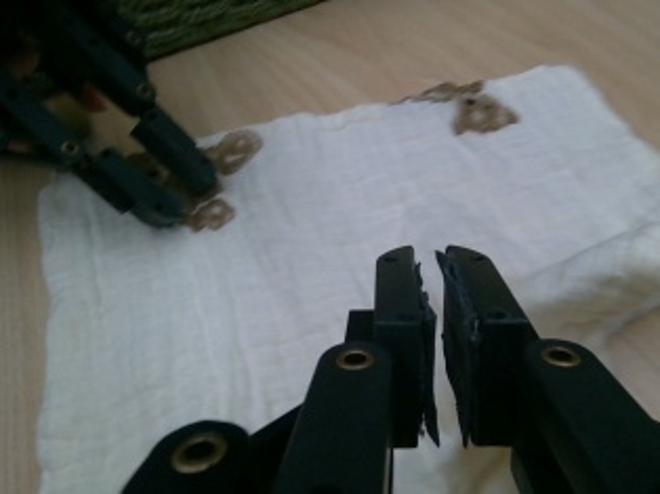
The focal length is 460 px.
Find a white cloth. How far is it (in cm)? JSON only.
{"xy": [200, 316], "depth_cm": 18.2}
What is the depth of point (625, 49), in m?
0.27
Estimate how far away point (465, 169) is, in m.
0.22
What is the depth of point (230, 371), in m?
0.17
